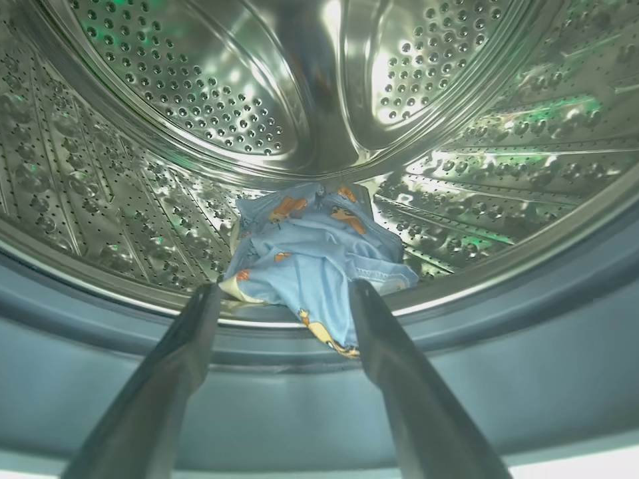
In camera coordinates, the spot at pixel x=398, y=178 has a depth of 428 mm.
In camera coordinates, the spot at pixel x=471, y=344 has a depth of 171 mm.
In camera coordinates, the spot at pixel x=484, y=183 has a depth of 344 mm.
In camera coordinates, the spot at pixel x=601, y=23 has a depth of 268 mm.
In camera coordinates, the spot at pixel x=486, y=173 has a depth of 345 mm.
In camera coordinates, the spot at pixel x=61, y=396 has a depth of 132 mm.
